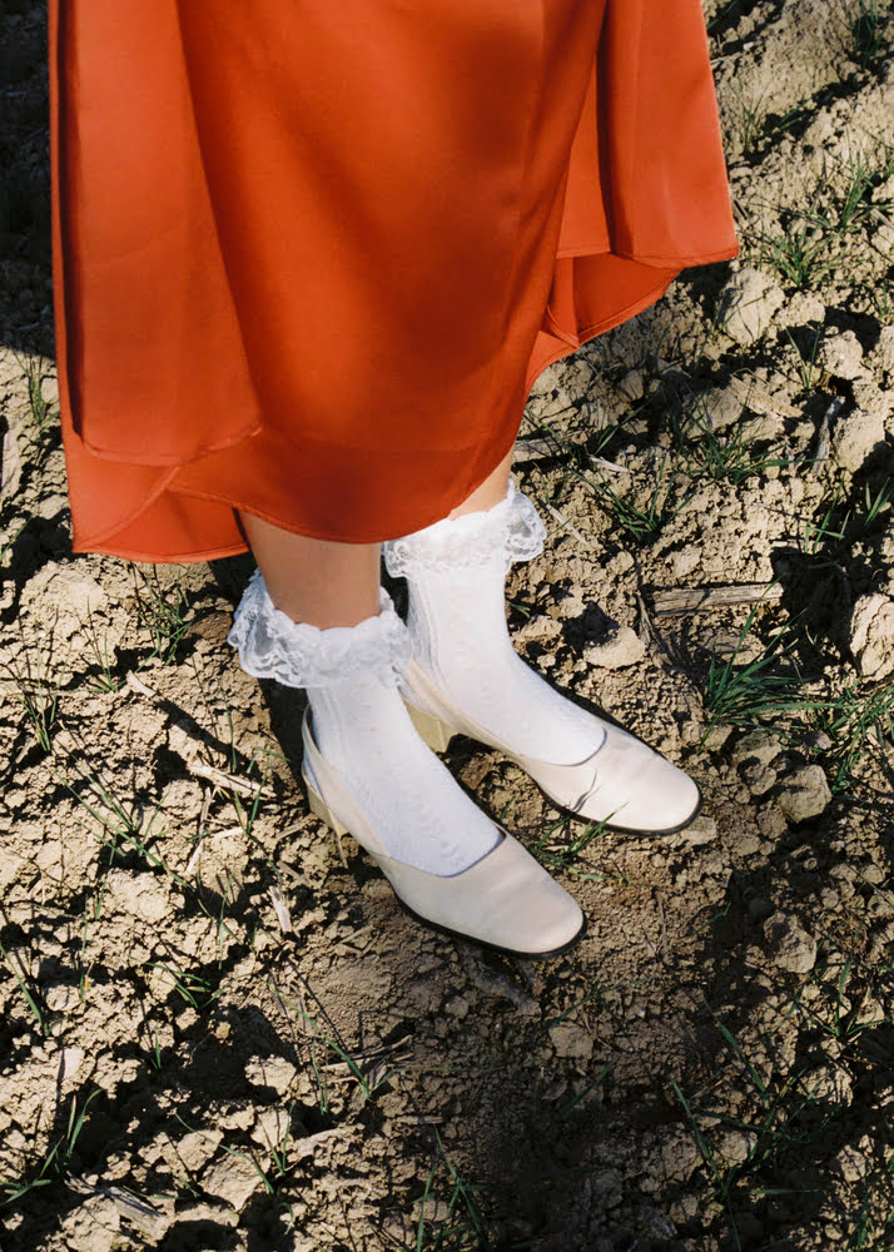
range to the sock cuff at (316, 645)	37.8 inches
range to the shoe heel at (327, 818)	42.5 inches
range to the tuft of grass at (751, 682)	45.2 inches
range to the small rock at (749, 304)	52.1 inches
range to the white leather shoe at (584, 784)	42.4 inches
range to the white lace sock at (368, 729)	39.9 inches
